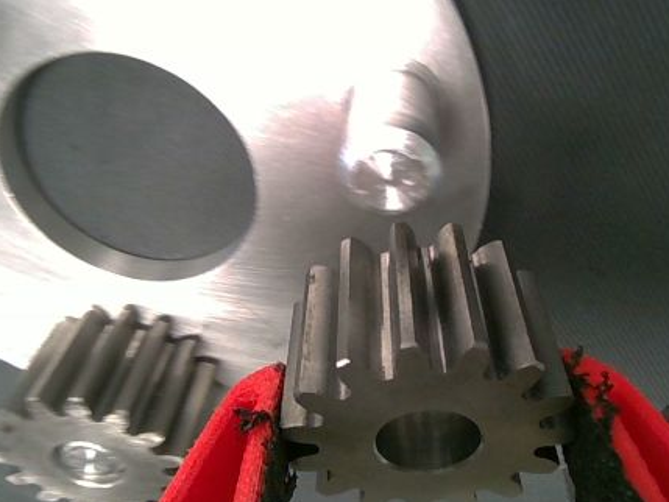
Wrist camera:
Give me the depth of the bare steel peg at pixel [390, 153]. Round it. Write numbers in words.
three inches
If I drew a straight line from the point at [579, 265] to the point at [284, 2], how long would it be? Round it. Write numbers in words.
three inches
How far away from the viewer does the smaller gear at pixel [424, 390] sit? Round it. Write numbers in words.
three inches
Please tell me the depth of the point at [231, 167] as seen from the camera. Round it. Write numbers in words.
five inches
